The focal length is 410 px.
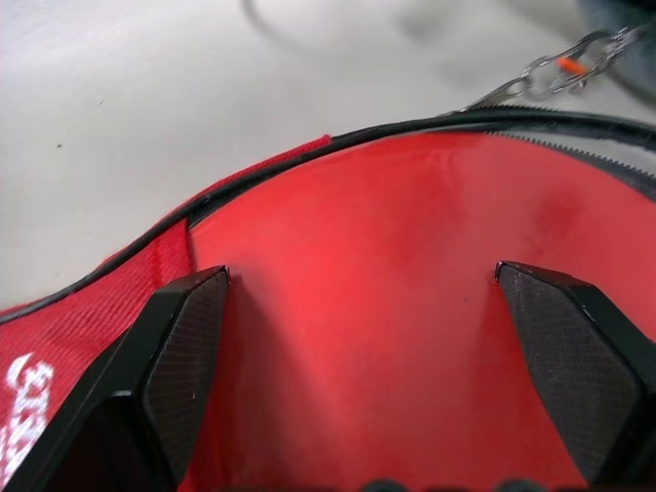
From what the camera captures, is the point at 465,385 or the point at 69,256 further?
the point at 69,256

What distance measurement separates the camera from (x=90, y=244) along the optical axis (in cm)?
13.5

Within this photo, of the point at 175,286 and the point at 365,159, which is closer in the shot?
the point at 175,286

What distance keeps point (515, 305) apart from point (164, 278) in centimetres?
8.6

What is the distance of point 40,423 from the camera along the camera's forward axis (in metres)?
0.09

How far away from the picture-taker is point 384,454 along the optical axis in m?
0.08

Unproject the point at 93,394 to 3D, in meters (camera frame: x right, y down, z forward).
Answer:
(-0.033, 0.022, 0.058)

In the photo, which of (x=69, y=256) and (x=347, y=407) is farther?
(x=69, y=256)

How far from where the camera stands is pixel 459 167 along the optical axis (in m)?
0.12

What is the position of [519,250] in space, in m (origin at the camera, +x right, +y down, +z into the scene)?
(0.052, 0.001, 0.105)

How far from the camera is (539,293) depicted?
0.270ft

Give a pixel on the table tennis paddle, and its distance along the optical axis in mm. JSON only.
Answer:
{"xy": [359, 349], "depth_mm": 96}

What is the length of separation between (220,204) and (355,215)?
4.0 centimetres

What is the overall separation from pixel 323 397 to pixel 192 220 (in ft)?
0.20

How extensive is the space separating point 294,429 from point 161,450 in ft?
0.10

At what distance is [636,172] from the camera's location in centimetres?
11.4

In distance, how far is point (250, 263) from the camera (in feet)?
0.35

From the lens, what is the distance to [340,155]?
0.12 metres
